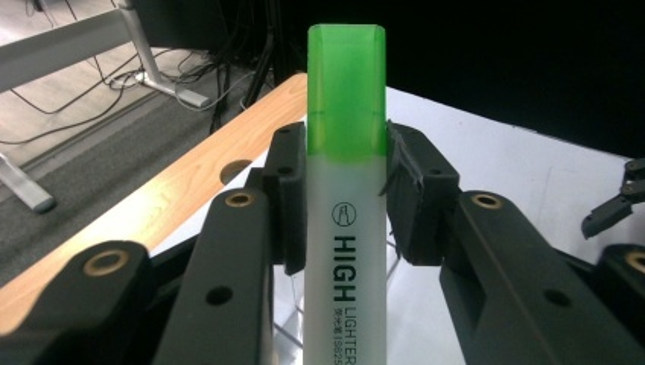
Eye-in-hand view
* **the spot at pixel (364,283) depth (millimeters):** 97
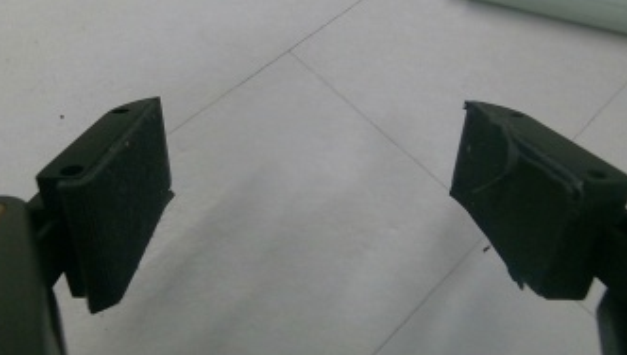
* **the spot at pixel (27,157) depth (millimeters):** 129
